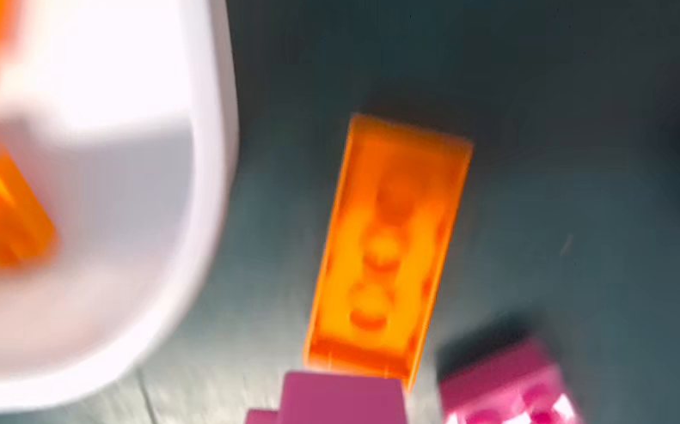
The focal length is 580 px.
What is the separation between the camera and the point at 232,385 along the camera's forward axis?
0.180 m

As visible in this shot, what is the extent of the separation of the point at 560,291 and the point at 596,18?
0.070 meters

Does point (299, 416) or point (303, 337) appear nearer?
point (299, 416)

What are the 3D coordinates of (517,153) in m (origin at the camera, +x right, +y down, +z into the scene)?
(0.049, -0.015, 0.164)

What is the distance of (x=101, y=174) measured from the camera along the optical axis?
168 mm

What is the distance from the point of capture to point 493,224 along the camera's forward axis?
168 millimetres

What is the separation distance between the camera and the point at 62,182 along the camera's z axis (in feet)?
0.556

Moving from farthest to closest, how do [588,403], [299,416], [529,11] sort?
[588,403], [529,11], [299,416]

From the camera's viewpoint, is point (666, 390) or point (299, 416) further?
point (666, 390)

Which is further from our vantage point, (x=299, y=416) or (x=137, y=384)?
(x=137, y=384)

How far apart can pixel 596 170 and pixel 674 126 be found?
0.022m

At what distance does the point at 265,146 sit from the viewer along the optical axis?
16.5cm

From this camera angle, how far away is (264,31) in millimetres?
159

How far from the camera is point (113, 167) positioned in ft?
0.550

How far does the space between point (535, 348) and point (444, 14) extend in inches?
3.59

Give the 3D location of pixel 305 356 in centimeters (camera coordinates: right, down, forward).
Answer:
(-1.0, 3.9, 16.6)

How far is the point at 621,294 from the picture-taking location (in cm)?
17.0

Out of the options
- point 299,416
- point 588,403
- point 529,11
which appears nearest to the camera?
point 299,416

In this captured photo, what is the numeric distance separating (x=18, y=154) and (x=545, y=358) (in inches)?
6.39

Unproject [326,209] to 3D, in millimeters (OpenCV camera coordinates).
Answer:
(-4, -1, 169)

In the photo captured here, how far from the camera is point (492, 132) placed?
16.3cm

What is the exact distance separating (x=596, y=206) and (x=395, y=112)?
0.199ft

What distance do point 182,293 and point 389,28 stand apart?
0.090 meters
